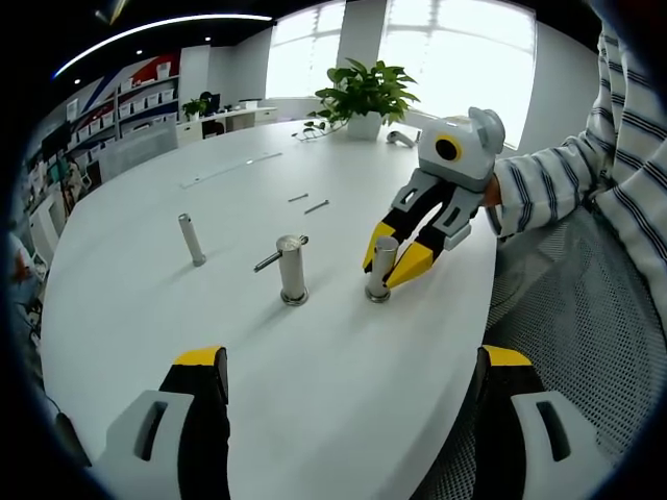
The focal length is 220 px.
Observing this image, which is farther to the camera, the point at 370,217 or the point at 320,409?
the point at 370,217

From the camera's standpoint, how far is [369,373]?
0.155 meters

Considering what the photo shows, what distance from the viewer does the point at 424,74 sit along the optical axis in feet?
5.593

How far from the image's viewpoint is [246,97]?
326.8cm

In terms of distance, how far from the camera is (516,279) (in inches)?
10.61

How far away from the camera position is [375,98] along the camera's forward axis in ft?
2.197

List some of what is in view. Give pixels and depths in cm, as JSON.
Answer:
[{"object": "potted plant", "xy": [359, 98], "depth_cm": 67.1}]

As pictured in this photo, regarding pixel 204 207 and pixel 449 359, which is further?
pixel 204 207

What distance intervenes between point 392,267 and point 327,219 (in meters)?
0.156

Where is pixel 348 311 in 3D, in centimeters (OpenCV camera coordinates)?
(0.1, 5.3, 19.9)

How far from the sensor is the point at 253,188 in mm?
377

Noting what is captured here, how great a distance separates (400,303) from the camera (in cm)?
21.2

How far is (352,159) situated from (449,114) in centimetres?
207.2

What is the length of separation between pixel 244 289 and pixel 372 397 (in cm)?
15.5

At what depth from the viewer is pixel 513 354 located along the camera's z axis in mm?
79

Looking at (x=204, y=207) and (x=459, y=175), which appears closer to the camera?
(x=459, y=175)

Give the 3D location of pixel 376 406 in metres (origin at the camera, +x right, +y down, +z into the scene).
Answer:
(0.021, 0.112, 0.133)

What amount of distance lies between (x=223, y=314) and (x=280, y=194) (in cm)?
24.4
